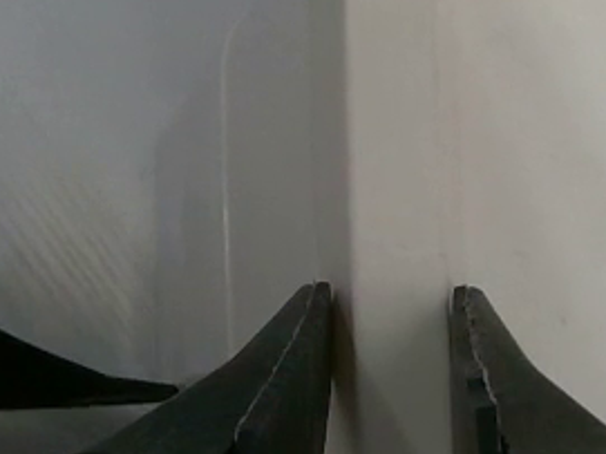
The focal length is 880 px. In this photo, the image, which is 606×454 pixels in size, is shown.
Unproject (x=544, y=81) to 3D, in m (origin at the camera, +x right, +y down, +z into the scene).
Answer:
(0.054, -0.032, 0.189)

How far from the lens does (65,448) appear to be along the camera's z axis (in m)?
0.355

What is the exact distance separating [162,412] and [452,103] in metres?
0.111

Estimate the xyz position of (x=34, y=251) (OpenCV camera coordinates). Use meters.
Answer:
(-0.103, 0.009, 0.360)

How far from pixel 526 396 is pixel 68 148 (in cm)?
30.1

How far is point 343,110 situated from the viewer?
0.141 m

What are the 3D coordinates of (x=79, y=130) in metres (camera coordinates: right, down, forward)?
(-0.088, -0.039, 0.367)

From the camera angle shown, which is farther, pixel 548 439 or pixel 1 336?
pixel 1 336

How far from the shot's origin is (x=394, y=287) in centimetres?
13.8

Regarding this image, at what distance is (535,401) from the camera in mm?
93

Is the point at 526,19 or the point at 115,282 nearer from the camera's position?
the point at 526,19

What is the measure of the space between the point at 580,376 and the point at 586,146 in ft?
0.170

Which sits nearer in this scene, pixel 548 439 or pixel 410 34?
pixel 548 439

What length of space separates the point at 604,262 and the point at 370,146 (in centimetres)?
8.0

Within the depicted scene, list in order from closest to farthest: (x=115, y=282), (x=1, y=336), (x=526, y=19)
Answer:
(x=526, y=19)
(x=1, y=336)
(x=115, y=282)

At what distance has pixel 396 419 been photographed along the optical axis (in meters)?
0.134

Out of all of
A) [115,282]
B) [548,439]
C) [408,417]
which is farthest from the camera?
[115,282]

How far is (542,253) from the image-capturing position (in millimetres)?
189

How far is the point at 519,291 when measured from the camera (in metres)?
0.188

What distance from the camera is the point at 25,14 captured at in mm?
366

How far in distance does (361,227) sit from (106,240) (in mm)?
245

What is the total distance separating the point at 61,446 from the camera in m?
0.354

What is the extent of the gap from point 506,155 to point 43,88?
23.4 cm
